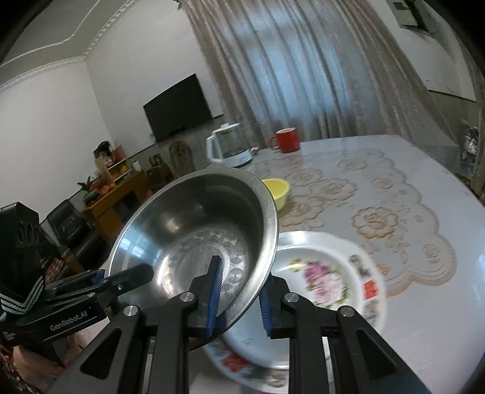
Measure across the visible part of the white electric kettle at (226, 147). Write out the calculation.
Actual span ≈ 17.9 cm
Opposite edges: (206, 156), (247, 139)
Apparent span = √((247 - 206)² + (156 - 139)²) = 44 px
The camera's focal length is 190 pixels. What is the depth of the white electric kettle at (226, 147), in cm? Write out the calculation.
Depth = focal length × actual span / apparent span = 190 × 17.9 / 44 = 77.3 cm
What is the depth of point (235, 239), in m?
0.176
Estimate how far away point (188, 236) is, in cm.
20.2
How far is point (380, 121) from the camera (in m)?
1.157
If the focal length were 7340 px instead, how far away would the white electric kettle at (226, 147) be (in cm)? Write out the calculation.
Depth = focal length × actual span / apparent span = 7340 × 17.9 / 44 = 2986.0 cm
